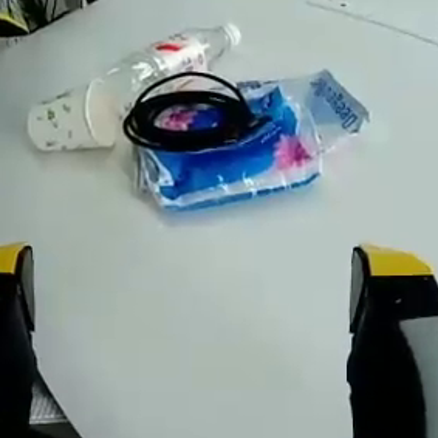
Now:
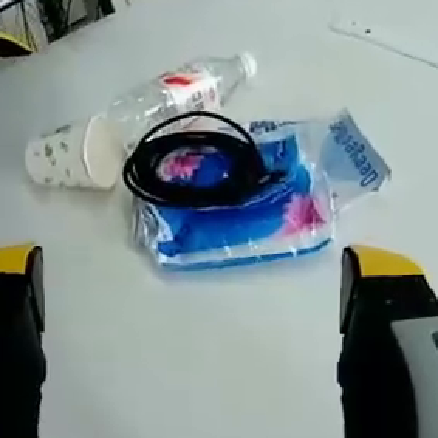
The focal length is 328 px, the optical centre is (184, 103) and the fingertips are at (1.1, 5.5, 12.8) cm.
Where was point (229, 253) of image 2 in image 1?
[227, 190]
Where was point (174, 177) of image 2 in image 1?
[170, 129]
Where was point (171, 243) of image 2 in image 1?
[171, 188]
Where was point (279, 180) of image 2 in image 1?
[267, 123]
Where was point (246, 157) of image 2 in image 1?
[235, 110]
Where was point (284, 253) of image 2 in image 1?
[277, 187]
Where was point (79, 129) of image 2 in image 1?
[79, 93]
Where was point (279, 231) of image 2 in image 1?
[271, 167]
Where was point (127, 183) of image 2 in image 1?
[128, 134]
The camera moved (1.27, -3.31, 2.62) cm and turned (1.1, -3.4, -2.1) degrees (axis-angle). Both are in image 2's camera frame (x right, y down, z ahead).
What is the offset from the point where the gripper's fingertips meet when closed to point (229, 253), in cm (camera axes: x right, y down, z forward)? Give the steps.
Same point in image 1: (227, 190)
Lens distortion: too large to triangulate
Estimated depth ≈ 21.0 cm
Right of the camera ≈ 3.2 cm
Down from the camera ≈ 10.5 cm
Offset = (right, down, depth) − fingertips = (3.2, 10.5, 21.0) − (1.1, 5.5, 12.8) = (2.1, 5.0, 8.2) cm
Would closing now pinch that exact spot? no
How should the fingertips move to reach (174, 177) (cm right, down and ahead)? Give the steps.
Same point in image 1: (170, 129)
Lens distortion: small
Corrected for the turn = (170, 129) rotated by (-1.1, 3.4, 2.1) degrees = (188, 135)
Disparity in y = 135 − 177 = -42 px
Pixels from centre = 135 − 103 = 32 px
Depth = (focal length × move down − pixels from centre × move ahead) / disparity = (328 × (-3.31) − 32 × 2.62) / (-42) = (-1085.68 − 83.84) / (-42) = -1169.52 / (-42) = 27.8 cm
Right of the camera = (x − centre x) × depth / focal length = (174 − 184) × 27.8 / 328 = -0.8 cm
Down from the camera = (y − centre y) × depth / focal length = (177 − 103) × 27.8 / 328 = 6.3 cm
Offset = (right, down, depth) − fingertips = (-0.8, 6.3, 27.8) − (1.1, 5.5, 12.8) = (-1.9, 0.8, 15.0) cm
Would closing now pinch that exact spot? no
